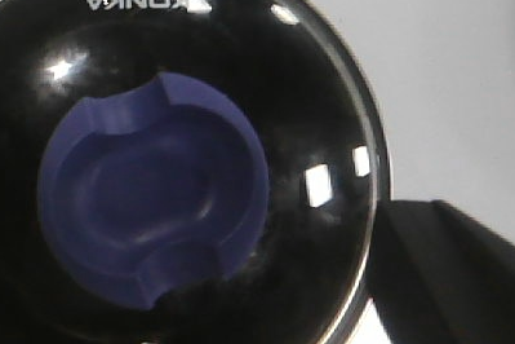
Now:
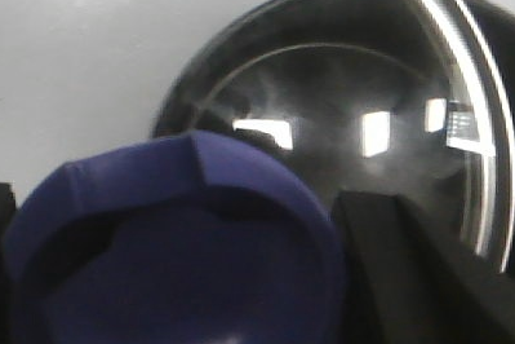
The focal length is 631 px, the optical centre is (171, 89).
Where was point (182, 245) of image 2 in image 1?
moved
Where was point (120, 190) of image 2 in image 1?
moved
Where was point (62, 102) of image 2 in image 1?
out of view
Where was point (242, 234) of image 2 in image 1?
moved
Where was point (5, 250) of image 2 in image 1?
on the gripper
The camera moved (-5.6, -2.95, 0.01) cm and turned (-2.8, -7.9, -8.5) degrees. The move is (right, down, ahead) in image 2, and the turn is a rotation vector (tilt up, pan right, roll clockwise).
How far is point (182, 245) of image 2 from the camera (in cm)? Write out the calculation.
Same point in image 1: it moved, so can't triangulate
Estimated depth ≈ 9.6 cm
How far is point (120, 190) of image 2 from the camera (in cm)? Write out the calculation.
Same point in image 1: it moved, so can't triangulate
Estimated depth ≈ 9.2 cm
